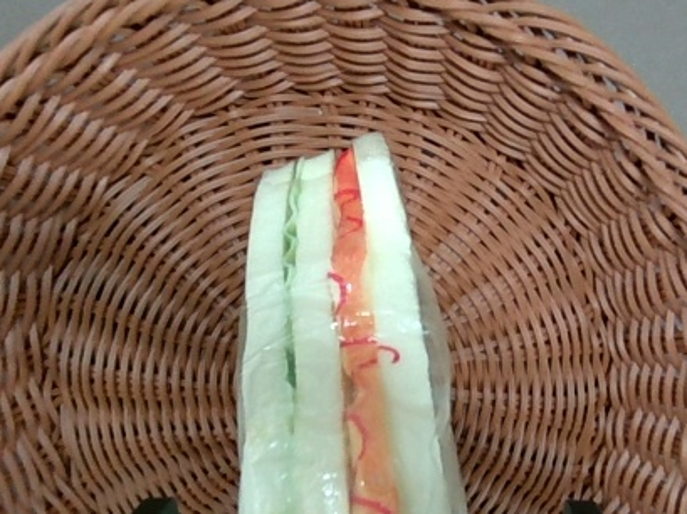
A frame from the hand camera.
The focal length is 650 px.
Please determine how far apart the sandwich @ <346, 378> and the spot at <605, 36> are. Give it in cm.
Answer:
18.1
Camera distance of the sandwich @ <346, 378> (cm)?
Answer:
16.1
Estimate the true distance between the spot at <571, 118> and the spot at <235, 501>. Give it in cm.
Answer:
19.2
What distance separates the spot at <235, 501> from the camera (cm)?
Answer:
26.0
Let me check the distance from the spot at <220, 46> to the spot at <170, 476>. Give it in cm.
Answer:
16.2
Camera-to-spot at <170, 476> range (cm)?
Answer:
26.1
